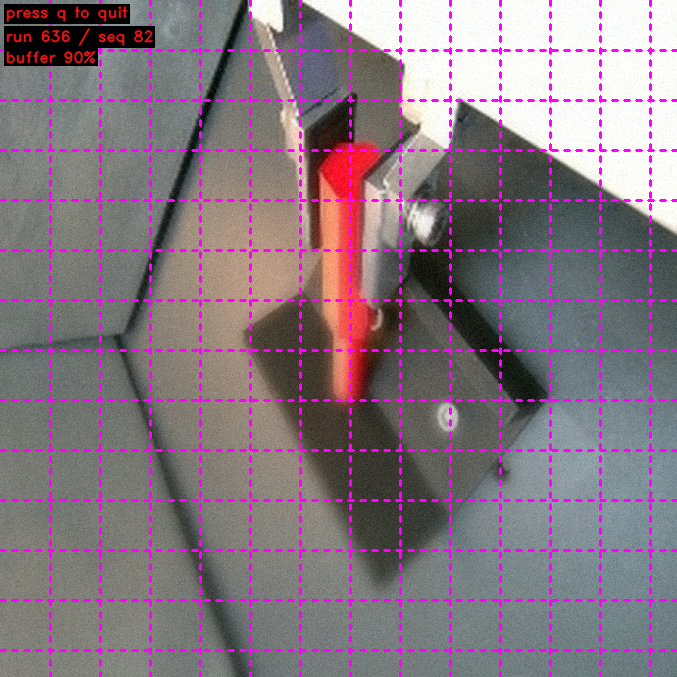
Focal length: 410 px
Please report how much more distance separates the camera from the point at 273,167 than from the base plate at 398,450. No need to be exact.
7 cm
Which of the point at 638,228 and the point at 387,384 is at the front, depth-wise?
the point at 638,228
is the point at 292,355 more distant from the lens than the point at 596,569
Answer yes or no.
yes
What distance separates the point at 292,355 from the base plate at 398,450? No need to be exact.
7 cm
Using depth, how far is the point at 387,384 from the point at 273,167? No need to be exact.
13 cm
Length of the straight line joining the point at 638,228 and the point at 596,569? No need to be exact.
10 cm
